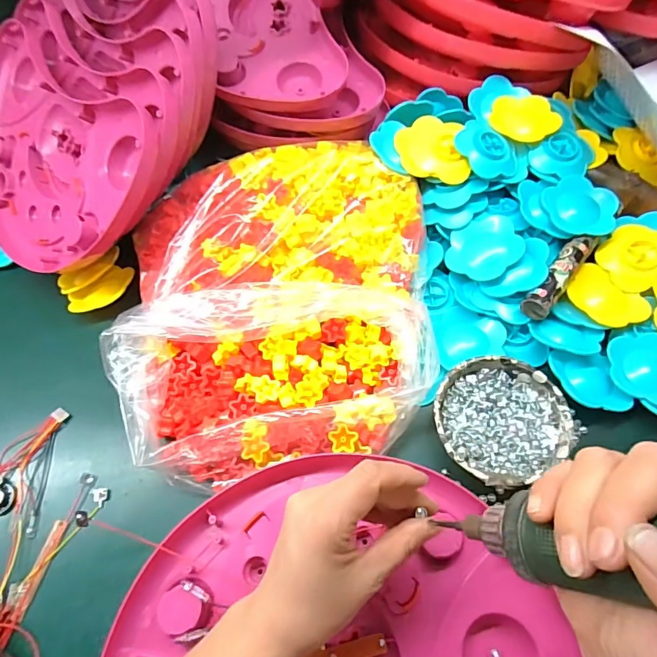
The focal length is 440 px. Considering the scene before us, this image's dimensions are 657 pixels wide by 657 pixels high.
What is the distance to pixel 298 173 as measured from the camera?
1.612ft

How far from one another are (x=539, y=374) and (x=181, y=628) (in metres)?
0.363

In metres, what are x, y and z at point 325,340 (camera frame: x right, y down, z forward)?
(-0.003, 0.013, 0.450)

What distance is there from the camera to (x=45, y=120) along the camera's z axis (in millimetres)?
515

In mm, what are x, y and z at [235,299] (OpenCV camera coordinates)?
(-89, -27, 419)

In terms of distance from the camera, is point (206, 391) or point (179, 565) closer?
point (179, 565)

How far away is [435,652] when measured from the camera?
321 millimetres

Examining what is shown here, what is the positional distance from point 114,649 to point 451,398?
0.333 m

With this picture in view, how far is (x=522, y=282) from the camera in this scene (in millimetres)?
460

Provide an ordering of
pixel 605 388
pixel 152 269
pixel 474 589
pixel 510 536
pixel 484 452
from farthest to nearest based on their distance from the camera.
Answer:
pixel 152 269 → pixel 605 388 → pixel 484 452 → pixel 474 589 → pixel 510 536

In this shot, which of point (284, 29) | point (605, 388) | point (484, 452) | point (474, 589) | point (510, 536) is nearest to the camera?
point (510, 536)

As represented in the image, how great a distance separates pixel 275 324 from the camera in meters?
0.429

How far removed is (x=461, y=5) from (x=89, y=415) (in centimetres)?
62.7

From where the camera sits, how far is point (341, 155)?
0.497m

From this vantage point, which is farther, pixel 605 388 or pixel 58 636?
pixel 605 388

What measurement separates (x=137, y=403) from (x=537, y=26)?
1.918ft

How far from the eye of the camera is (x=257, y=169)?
0.485 m

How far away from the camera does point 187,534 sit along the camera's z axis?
0.356 metres

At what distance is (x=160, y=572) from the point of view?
34.6 cm

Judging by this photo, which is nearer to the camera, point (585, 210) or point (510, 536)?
point (510, 536)

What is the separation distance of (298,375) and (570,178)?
1.249 feet

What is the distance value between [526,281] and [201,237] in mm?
344

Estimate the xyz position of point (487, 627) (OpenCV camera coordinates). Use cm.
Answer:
(12.5, 23.6, 34.6)
